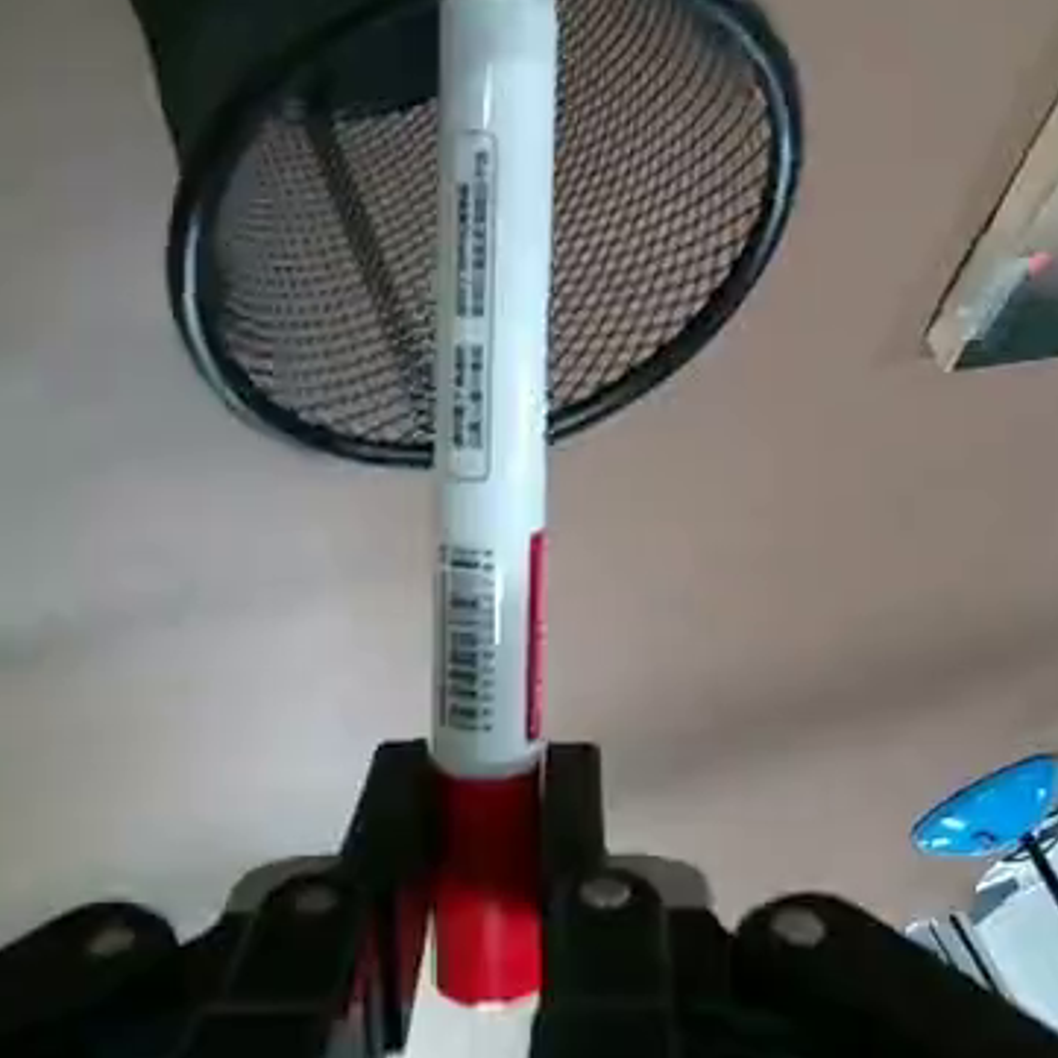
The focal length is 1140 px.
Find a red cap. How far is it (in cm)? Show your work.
Location: (485, 877)
Endpoints: (485, 781), (488, 1001)
Span in pixels = √((488 − 485)² + (1001 − 781)²) = 220 px
Actual span ≈ 2.8 cm
Distance from the camera = focal length × actual span / span in pixels = 1140 × 2.8 / 220 = 14.5 cm
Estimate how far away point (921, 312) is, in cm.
39.0
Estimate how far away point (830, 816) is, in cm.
82.7
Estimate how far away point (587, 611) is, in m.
0.46
